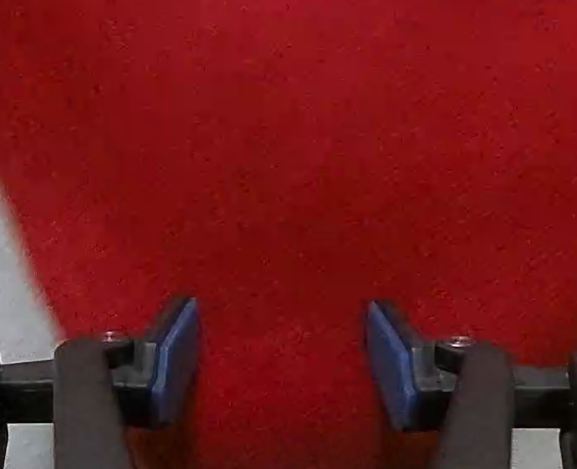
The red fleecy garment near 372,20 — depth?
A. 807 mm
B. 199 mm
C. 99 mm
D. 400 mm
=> B. 199 mm
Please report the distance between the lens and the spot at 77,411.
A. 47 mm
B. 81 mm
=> B. 81 mm
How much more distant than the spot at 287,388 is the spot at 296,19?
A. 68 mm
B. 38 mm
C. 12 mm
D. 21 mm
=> B. 38 mm
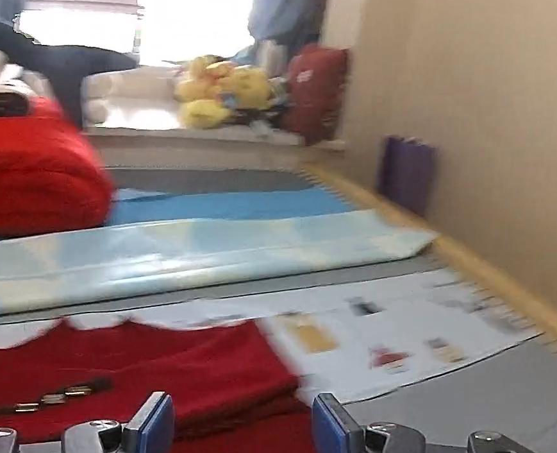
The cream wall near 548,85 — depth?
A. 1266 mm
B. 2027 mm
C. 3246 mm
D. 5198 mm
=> A. 1266 mm
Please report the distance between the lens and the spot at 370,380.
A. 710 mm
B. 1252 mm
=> A. 710 mm
